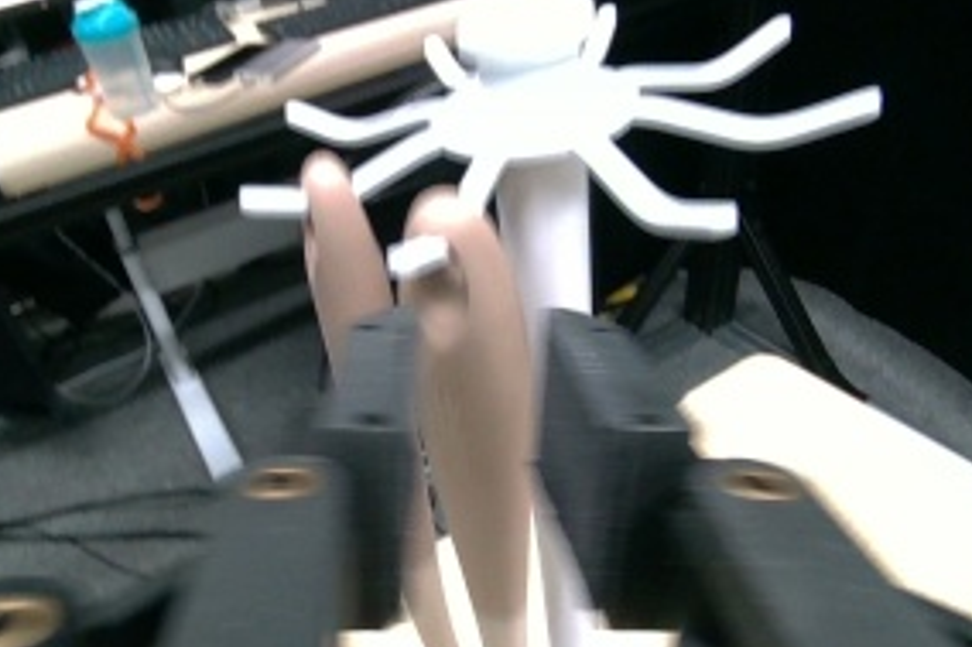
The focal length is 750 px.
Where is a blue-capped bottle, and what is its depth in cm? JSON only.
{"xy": [107, 25], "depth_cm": 101.0}
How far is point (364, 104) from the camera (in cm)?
102.8
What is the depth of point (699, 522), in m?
0.071
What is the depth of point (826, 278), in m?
1.599
